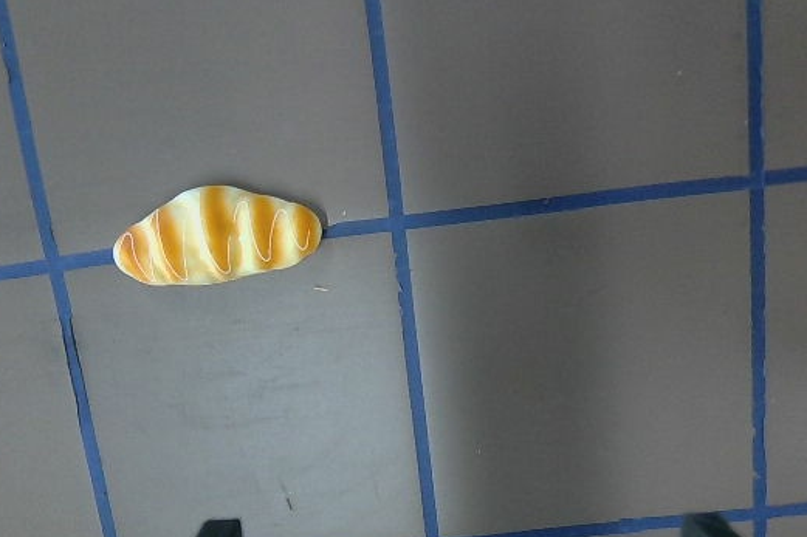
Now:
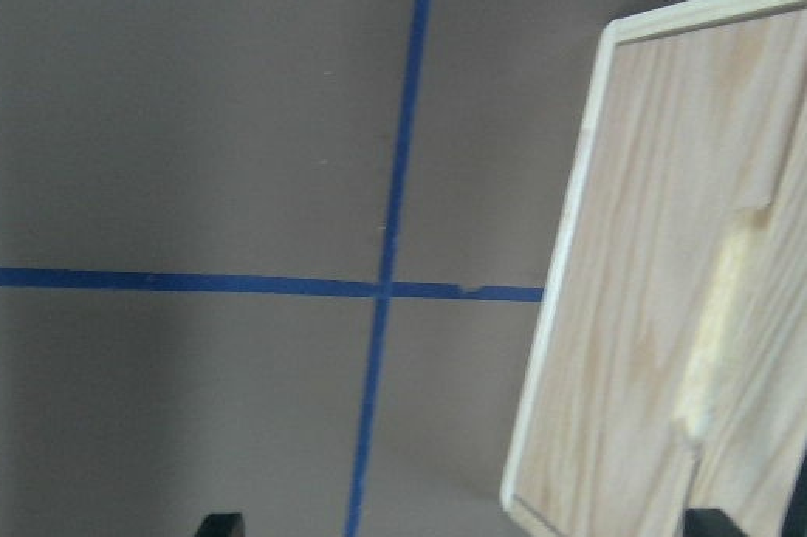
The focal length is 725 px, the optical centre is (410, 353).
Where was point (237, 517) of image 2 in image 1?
on the gripper
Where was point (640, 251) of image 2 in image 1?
out of view
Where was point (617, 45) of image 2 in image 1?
out of view
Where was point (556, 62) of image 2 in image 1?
out of view
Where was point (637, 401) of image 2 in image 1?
out of view
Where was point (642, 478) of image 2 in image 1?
out of view
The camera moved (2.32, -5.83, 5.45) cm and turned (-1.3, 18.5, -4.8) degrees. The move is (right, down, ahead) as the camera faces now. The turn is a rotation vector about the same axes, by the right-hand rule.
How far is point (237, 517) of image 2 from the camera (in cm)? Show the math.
Same point in image 1: it moves with the camera, so can't triangulate
Depth by eye ≈ 14.2 cm
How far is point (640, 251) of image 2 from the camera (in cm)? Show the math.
Same point in image 1: out of view, so can't triangulate
Depth by eye ≈ 41.8 cm
